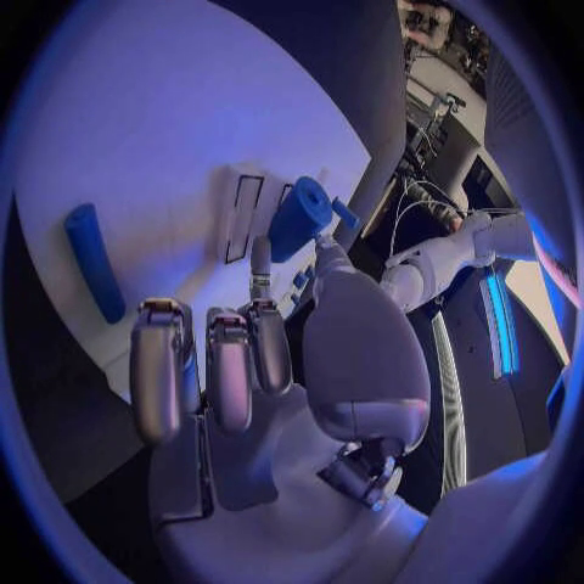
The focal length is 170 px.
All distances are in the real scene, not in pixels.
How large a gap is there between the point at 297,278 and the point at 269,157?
200 millimetres

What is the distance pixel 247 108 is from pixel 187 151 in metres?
0.038

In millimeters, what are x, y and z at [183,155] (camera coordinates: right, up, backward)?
(-51, 53, -60)

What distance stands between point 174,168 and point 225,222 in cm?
4.9

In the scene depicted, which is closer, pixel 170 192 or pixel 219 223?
pixel 170 192

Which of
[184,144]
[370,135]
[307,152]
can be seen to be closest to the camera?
[184,144]

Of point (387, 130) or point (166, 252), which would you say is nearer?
point (166, 252)

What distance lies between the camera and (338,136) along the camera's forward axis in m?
0.139

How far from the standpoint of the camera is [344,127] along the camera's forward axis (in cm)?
13.6

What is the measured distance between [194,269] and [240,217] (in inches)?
1.81

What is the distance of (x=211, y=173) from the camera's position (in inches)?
3.08

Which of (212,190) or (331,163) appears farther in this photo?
(331,163)

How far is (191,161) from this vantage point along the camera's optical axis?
65 millimetres

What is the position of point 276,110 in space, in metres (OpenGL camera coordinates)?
(-0.007, 0.092, -0.080)

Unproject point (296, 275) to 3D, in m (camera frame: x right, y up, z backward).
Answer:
(0.015, 0.022, -0.287)

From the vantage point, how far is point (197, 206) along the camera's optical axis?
0.275 feet

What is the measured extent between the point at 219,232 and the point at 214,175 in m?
0.036

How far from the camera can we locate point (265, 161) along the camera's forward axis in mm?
101

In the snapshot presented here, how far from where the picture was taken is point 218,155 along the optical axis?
74 millimetres

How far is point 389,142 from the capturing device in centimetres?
27.2

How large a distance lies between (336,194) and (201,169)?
0.655ft

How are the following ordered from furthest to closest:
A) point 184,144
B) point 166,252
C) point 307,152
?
point 307,152, point 166,252, point 184,144

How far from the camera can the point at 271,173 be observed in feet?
0.369
